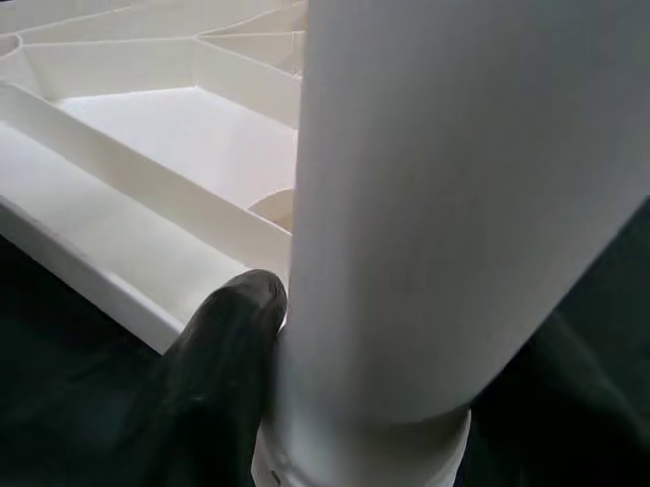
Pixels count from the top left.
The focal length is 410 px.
For this image, is the camera closer to the spot at (91, 143) or not, when compared with the leg @ (446, 203)? Answer yes or no.
Answer:
No
If you measured straight from the spot at (385, 421) to the leg @ (446, 203) with a ruler, what would you get?
Answer:
3.4 centimetres
distance from camera to the spot at (145, 201)?
Answer:
19.8 centimetres
Q: distance between the spot at (120, 347) and the spot at (91, 143)?
Answer:
11.3 centimetres
Which one is more in the foreground, the spot at (416, 345) or the spot at (167, 214)?
Answer:
The spot at (416, 345)
